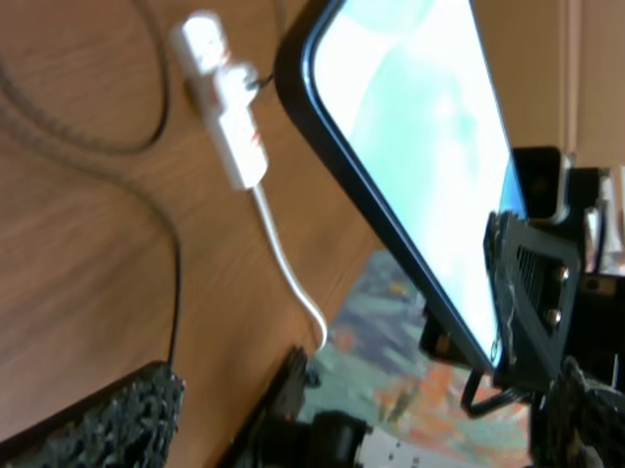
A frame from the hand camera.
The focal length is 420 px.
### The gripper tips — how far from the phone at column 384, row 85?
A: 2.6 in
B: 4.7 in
A

